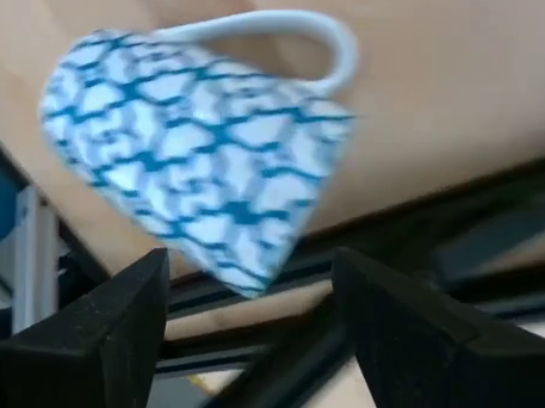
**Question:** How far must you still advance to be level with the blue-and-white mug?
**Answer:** The blue-and-white mug: 29 millimetres.

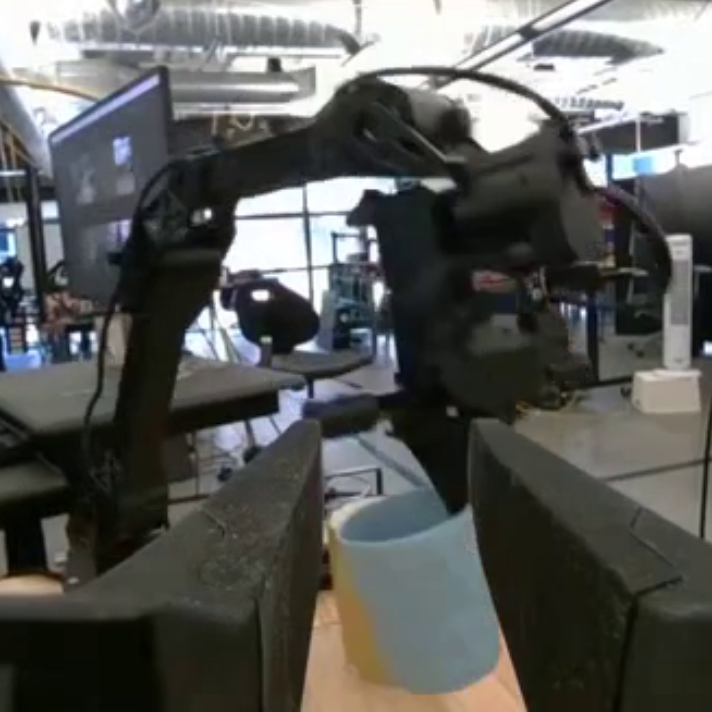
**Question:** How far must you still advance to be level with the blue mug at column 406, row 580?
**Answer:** The blue mug at column 406, row 580: 238 millimetres.

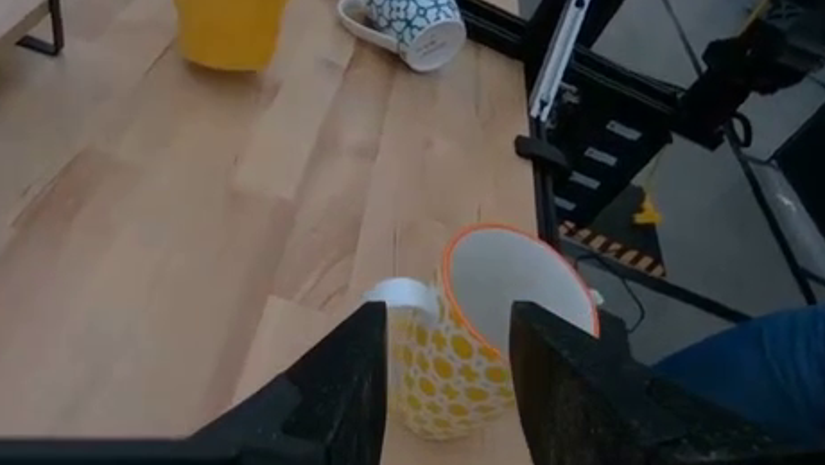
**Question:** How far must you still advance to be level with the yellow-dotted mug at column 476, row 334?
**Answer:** The yellow-dotted mug at column 476, row 334: 127 millimetres.

